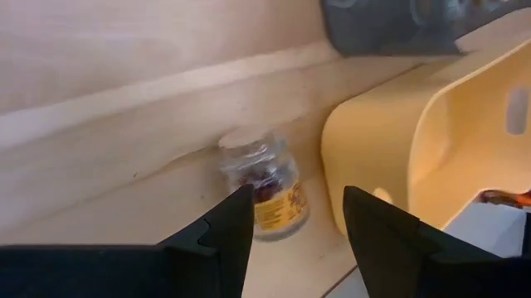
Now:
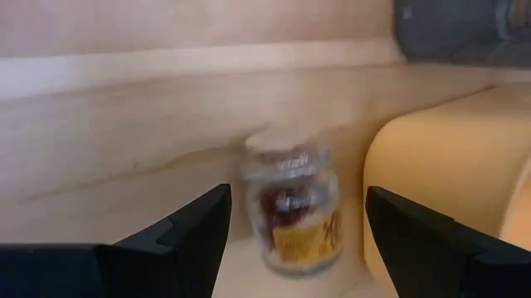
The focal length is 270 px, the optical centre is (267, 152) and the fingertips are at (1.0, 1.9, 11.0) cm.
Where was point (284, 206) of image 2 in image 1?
[256, 185]
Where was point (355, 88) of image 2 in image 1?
[302, 86]
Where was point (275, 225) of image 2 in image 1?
[251, 202]
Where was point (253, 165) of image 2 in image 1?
[227, 160]
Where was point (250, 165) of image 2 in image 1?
[225, 160]
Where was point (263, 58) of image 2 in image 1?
[222, 74]
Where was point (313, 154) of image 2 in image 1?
[270, 143]
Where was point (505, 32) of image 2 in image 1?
[418, 18]
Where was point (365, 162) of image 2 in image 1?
[321, 141]
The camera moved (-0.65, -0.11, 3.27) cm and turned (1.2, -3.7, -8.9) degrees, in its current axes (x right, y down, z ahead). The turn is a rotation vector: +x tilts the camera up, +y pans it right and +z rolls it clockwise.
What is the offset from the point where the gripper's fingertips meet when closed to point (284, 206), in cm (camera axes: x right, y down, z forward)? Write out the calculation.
Match in image 1: (256, 185)
Lens distortion: small
Without the rotation = (256, 185) rotated by (-1.2, 3.7, 8.9) degrees = (268, 190)
Parallax in x = 268 - 284 = -16 px
Pixels from centre = 268 - 267 = 1 px
Depth = (focal length × move right - pixels from centre × move ahead) / parallax = (270 × (-0.65) - 1 × 3.27) / (-16) = (-175.5 - 3.27) / (-16) = -178.77 / (-16) = 11.2 cm
Right of the camera = (x - centre x) × depth / focal length = (284 - 267) × 11.2 / 270 = 0.7 cm
Down from the camera = (y - centre y) × depth / focal length = (206 - 152) × 11.2 / 270 = 2.2 cm
From the fingertips = (right, down, depth) - fingertips = (0.7, 2.2, 11.2) - (1.0, 1.9, 11.0) = (-0.3, 0.3, 0.2) cm
Would closing now pinch that exact spot? yes
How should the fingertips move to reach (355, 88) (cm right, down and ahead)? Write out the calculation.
Match in image 1: (302, 86)
Lens distortion: small
Without the rotation = (302, 86) rotated by (-1.2, 3.7, 8.9) degrees = (329, 99)
Parallax in x = 329 - 355 = -26 px
Pixels from centre = 329 - 267 = 62 px
Depth = (focal length × move right - pixels from centre × move ahead) / parallax = (270 × (-0.65) - 62 × 3.27) / (-26) = (-175.5 - 202.74) / (-26) = -378.24 / (-26) = 14.5 cm
Right of the camera = (x - centre x) × depth / focal length = (355 - 267) × 14.5 / 270 = 4.7 cm
Down from the camera = (y - centre y) × depth / focal length = (88 - 152) × 14.5 / 270 = -3.4 cm
From the fingertips = (right, down, depth) - fingertips = (4.7, -3.4, 14.5) - (1.0, 1.9, 11.0) = (3.7, -5.3, 3.5) cm
Would closing now pinch that exact spot? no
